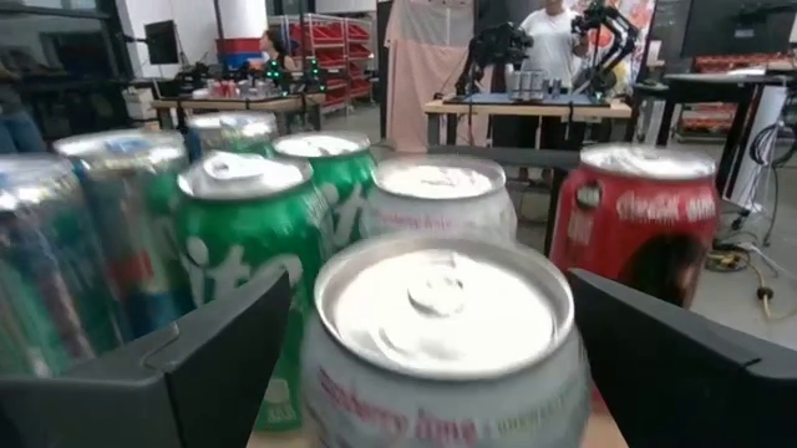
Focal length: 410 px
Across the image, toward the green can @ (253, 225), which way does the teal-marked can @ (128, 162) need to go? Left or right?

Right

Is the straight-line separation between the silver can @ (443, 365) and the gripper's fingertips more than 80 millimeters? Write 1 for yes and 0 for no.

0

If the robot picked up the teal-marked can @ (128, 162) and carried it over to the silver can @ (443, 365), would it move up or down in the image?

Down

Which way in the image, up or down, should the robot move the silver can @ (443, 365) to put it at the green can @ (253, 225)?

Up

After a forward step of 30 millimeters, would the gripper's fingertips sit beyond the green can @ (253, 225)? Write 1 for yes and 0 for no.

0

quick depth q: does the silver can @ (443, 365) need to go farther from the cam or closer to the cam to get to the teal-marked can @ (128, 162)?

Farther

